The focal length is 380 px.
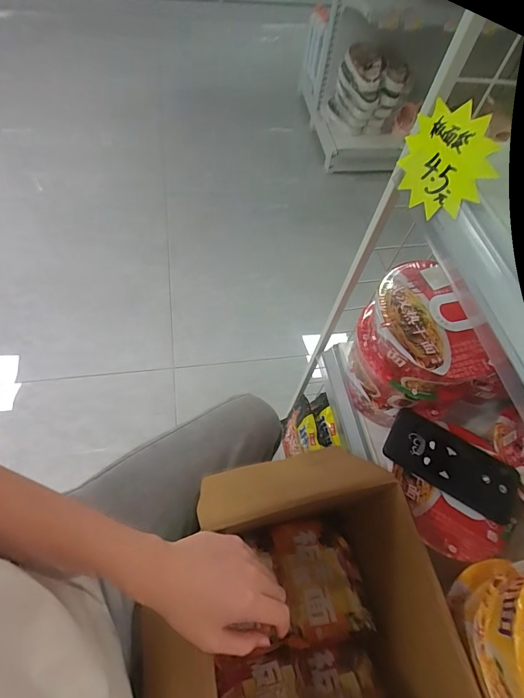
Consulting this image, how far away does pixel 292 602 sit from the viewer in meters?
0.507

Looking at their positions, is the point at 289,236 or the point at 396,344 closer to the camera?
the point at 396,344

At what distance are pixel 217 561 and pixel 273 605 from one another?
6.0cm

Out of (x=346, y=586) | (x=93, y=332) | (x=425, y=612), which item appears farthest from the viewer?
(x=93, y=332)

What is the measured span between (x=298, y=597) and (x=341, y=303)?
41.2 centimetres

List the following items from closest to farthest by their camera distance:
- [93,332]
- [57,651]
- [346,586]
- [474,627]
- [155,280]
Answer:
[57,651]
[474,627]
[346,586]
[93,332]
[155,280]

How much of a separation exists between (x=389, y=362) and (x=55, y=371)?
3.409ft

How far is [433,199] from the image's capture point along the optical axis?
0.331 metres

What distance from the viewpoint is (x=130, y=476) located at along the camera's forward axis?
479mm

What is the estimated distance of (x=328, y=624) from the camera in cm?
49.3

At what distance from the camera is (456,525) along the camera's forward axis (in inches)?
17.99

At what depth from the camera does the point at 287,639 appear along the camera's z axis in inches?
19.05

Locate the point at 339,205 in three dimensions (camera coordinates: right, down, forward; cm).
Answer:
(30.9, -57.4, 152.2)

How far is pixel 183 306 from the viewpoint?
1311 mm

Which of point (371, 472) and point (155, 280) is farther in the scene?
point (155, 280)

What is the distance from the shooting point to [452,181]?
1.038 feet

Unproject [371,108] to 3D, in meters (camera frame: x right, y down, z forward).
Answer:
(0.457, -1.002, 1.592)

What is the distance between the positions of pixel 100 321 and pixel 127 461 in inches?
35.23

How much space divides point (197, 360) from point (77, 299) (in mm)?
493

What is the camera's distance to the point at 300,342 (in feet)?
4.160

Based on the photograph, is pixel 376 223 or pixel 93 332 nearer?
pixel 376 223

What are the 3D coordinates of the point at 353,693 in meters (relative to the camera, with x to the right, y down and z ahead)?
(0.117, 0.442, 0.489)

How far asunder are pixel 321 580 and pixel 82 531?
34.8 centimetres
